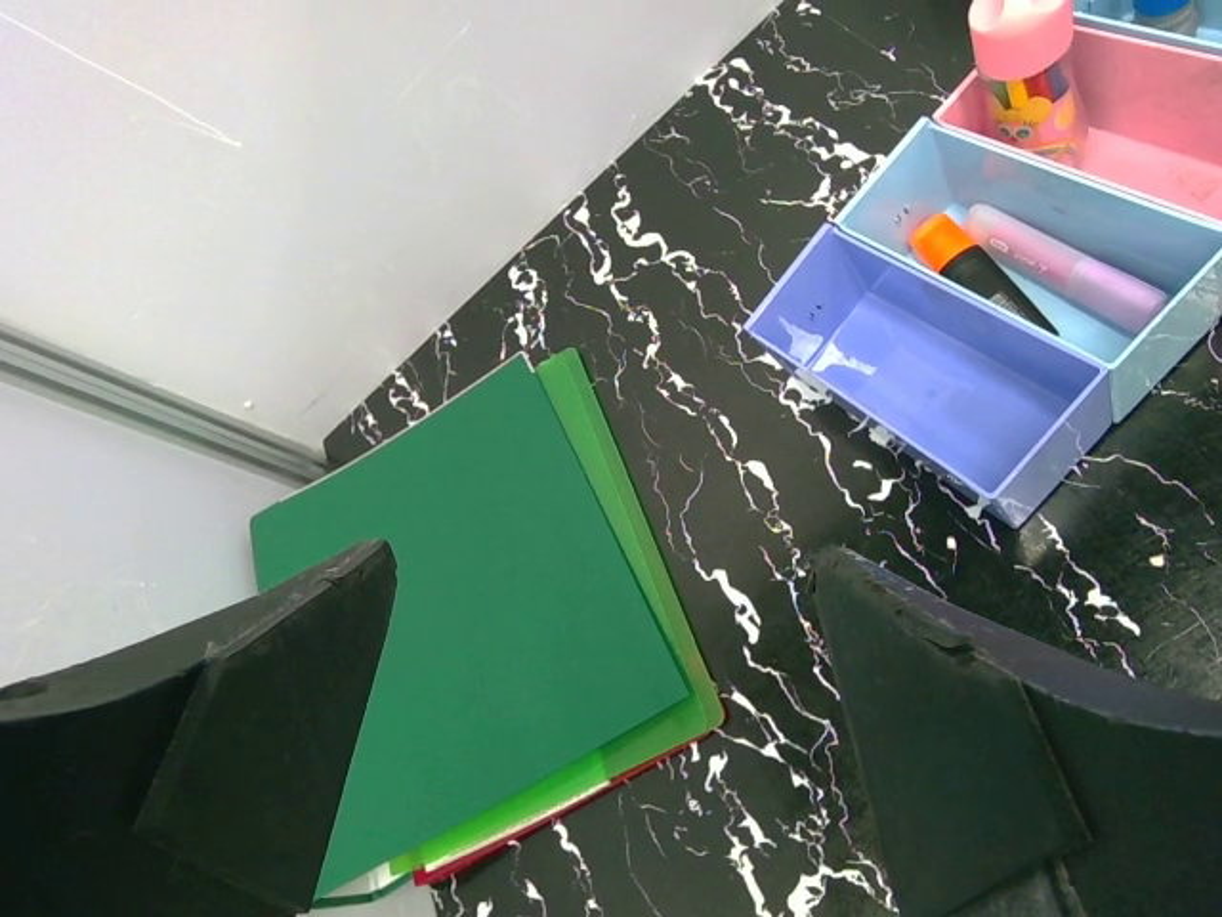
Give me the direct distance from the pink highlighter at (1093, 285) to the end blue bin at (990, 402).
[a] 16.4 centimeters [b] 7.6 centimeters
b
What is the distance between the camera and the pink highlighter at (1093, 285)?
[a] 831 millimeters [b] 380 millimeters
b
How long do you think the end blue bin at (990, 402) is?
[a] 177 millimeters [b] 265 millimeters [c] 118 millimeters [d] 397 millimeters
a
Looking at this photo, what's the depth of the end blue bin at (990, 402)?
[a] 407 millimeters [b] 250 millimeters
a
